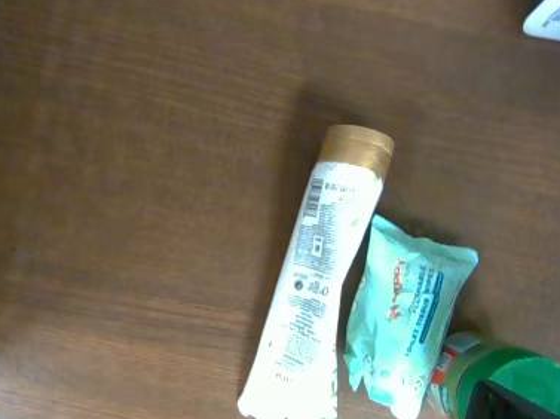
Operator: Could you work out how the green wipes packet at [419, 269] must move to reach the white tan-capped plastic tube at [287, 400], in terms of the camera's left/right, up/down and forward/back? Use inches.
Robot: left: 3.4; down: 3.5; forward: 0.2
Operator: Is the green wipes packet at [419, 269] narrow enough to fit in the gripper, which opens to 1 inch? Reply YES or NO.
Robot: NO
